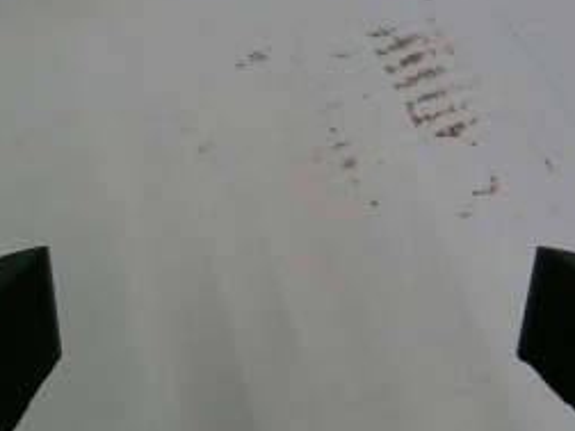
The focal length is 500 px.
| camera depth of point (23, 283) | 80 mm |
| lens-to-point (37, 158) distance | 222 mm |
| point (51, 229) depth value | 210 mm |
